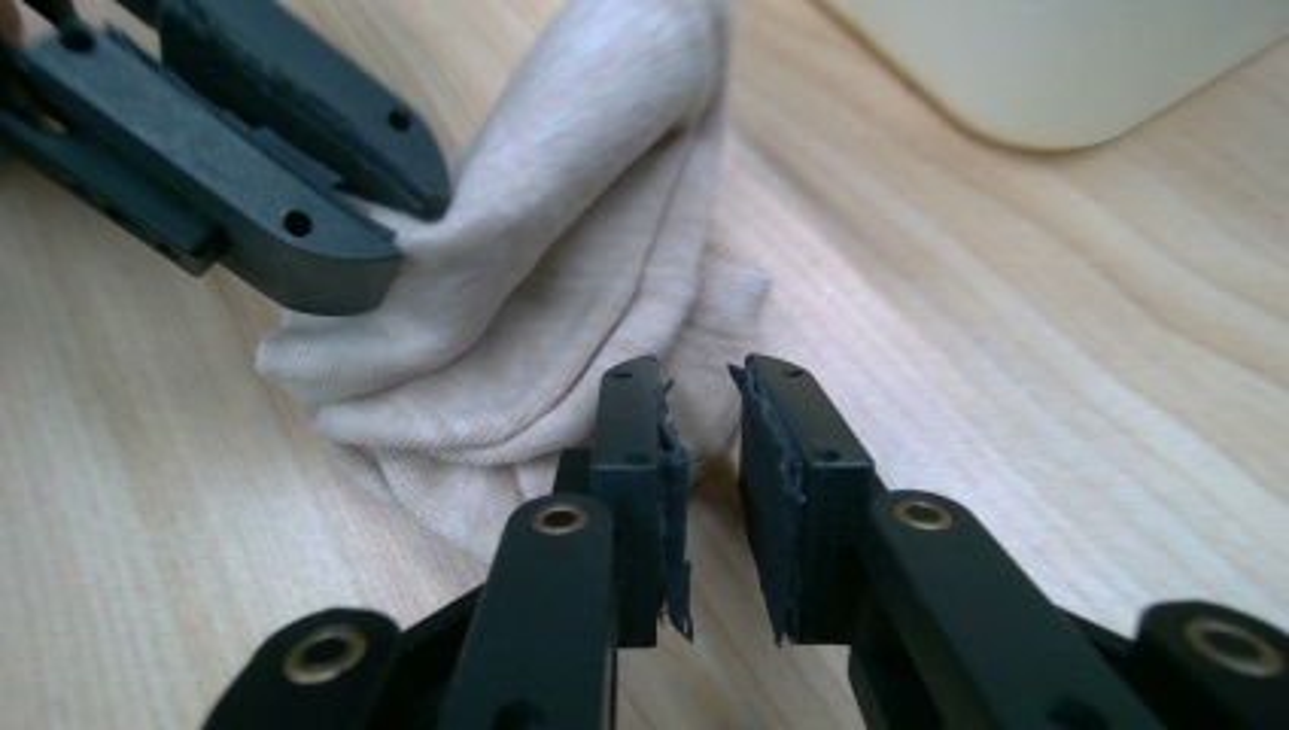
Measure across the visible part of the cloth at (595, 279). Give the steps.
True size ~ 7.8 cm
Endpoints: (394, 494), (718, 148)
Size in the image = sqrt((718 - 394)**2 + (494 - 148)**2) = 474 px
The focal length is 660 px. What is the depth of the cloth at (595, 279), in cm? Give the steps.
Distance = focal length * true size / size in the image = 660 * 7.8 / 474 = 10.9 cm
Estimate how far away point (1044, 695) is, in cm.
4.2
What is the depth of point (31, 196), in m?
0.150
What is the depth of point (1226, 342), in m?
0.121
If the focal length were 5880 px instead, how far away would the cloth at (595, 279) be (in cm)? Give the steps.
Distance = focal length * true size / size in the image = 5880 * 7.8 / 474 = 96.8 cm
